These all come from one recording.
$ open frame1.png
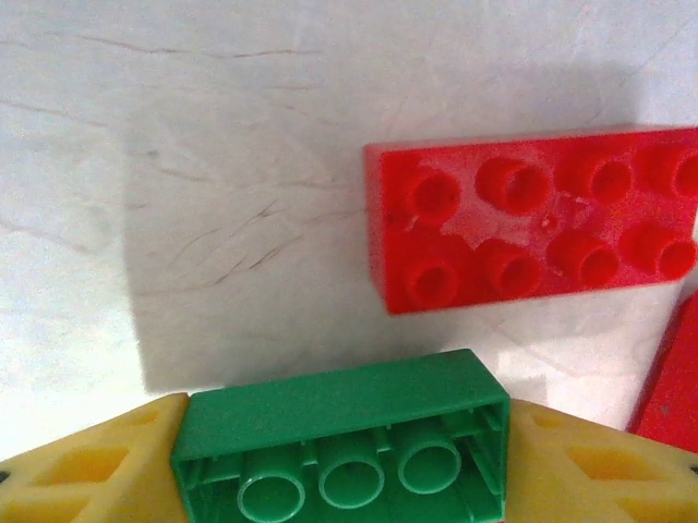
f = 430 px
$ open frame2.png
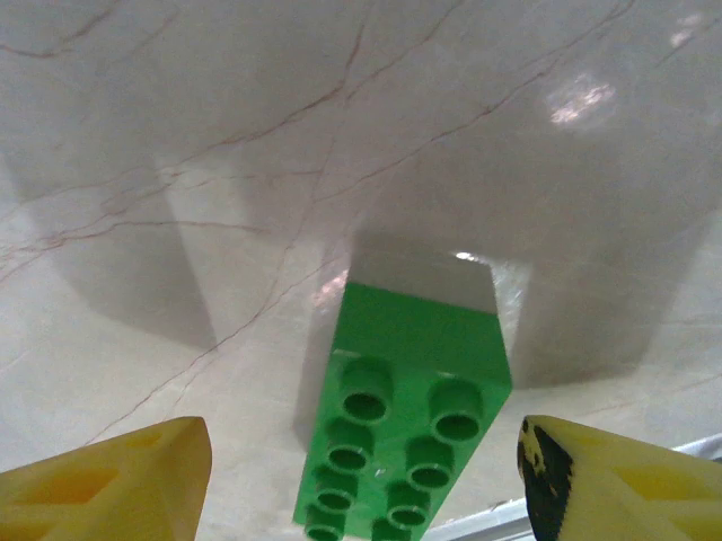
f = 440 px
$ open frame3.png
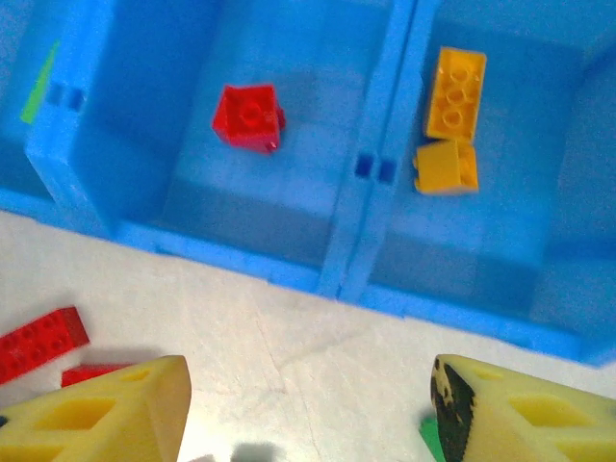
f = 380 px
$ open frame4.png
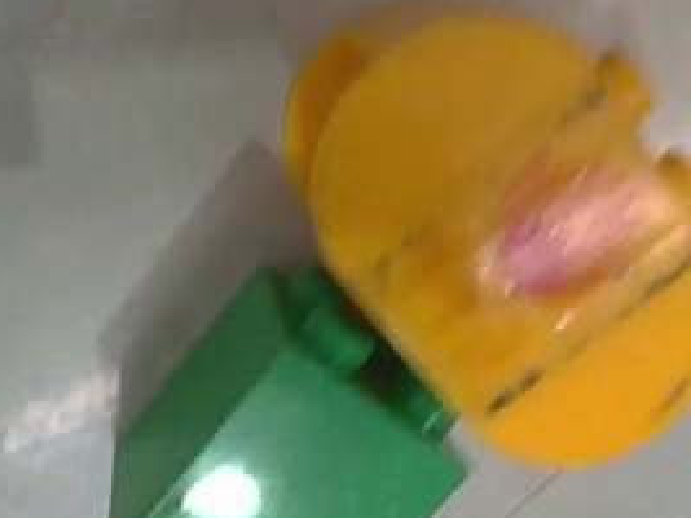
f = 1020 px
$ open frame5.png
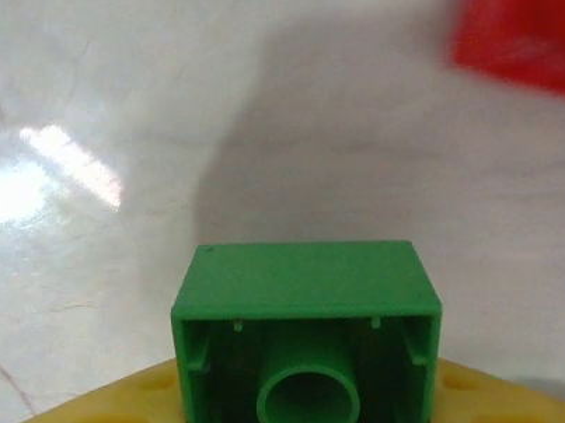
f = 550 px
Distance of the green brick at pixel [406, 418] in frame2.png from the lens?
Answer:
0.081 m.
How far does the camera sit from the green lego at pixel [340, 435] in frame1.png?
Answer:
0.083 m.
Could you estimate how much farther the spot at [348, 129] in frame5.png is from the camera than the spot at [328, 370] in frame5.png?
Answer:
0.032 m.
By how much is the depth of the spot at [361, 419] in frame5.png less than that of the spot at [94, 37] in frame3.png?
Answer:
0.102 m.
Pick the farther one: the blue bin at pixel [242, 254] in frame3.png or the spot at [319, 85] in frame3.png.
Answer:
The spot at [319, 85] in frame3.png.
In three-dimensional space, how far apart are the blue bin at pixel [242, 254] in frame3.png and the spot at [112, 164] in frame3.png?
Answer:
0.089 m.
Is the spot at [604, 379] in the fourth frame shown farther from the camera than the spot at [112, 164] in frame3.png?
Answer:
No.
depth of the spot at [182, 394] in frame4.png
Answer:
0.145 m.
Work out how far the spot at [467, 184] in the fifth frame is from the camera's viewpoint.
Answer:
0.107 m.
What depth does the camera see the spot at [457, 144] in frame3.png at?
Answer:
0.256 m.
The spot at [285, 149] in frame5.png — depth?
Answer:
0.102 m.
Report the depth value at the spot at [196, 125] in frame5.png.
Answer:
0.100 m.
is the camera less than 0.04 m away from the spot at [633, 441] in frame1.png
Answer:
No.
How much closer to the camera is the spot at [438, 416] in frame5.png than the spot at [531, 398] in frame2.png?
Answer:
0.031 m.
